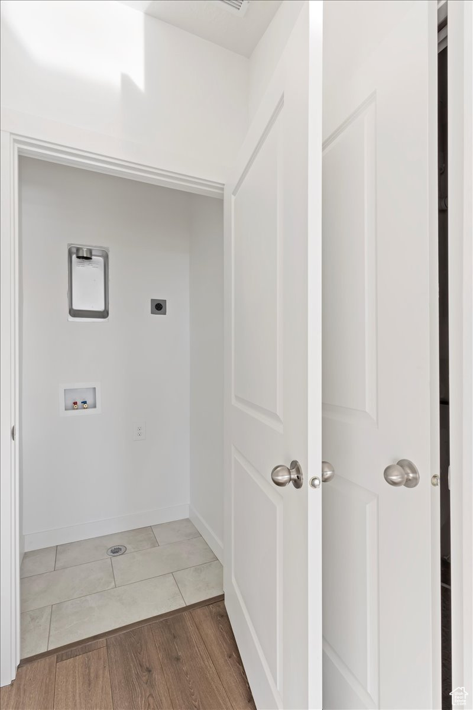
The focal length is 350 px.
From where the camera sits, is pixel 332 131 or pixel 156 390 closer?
pixel 332 131

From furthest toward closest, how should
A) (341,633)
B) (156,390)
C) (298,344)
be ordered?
(156,390) > (341,633) > (298,344)

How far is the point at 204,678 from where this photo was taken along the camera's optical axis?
4.24ft

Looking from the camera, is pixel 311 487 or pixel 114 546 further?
pixel 114 546

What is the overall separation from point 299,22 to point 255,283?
637 millimetres

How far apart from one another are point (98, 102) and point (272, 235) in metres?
0.97

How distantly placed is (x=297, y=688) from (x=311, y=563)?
12.8 inches

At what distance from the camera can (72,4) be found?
134 cm

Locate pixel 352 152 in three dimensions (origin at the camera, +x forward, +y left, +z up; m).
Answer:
(0.93, -0.30, 0.53)

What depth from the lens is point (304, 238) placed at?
776 millimetres

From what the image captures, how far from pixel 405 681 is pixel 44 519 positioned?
2096 millimetres

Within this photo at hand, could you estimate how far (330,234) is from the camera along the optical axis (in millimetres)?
1033

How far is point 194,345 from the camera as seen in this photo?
8.06ft

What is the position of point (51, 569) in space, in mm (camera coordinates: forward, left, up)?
(1939, 1013, -1171)

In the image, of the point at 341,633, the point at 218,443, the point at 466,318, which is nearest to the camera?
the point at 466,318

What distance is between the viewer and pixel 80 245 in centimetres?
220

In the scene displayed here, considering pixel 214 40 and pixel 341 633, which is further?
pixel 214 40

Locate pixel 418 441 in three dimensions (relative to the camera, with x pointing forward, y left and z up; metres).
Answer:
(0.73, -0.38, -0.18)

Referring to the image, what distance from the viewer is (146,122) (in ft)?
4.81

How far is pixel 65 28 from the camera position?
133 cm

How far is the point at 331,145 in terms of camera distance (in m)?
1.03

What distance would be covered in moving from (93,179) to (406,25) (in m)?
1.98

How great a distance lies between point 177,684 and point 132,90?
226 cm
